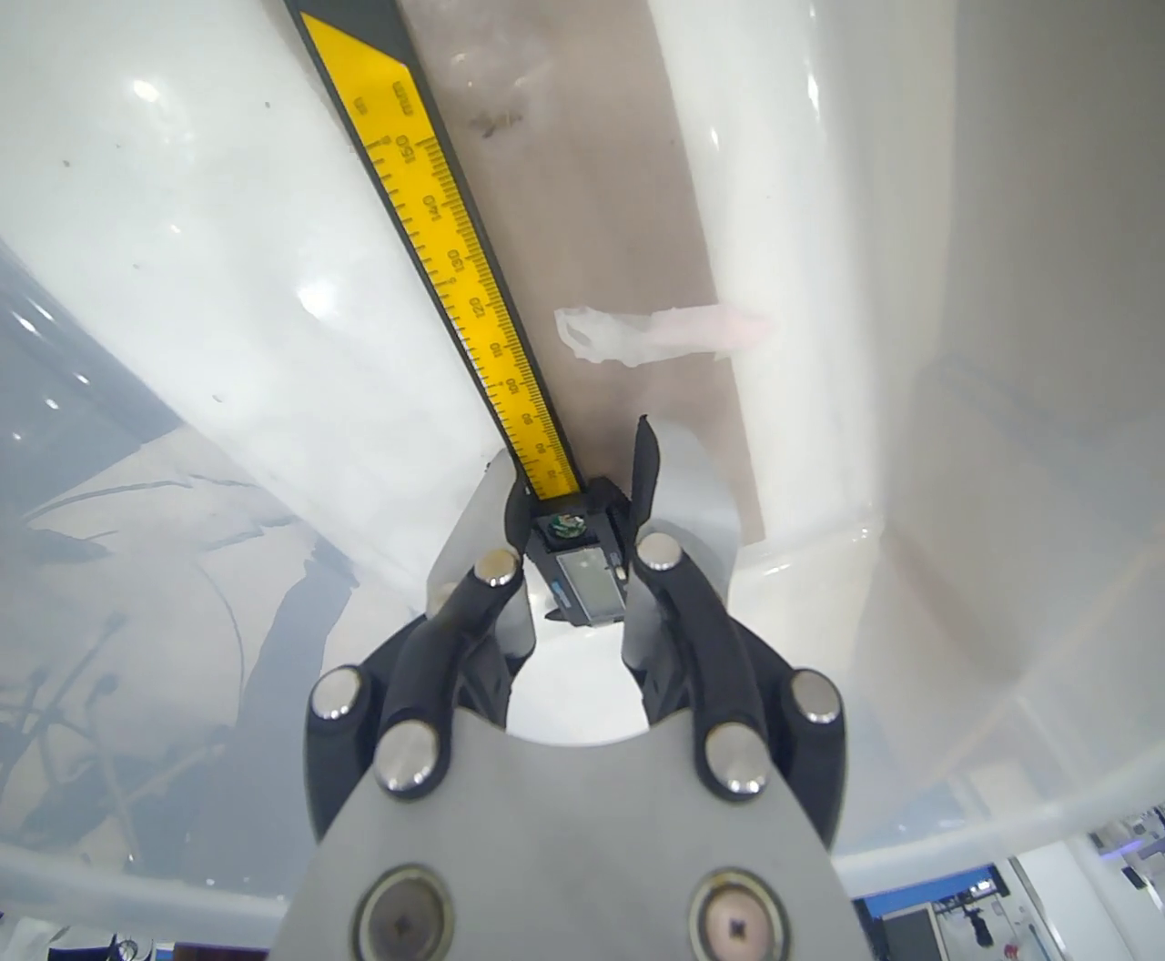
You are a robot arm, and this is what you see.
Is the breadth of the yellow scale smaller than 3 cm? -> yes
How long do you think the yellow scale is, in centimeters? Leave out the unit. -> 9.9
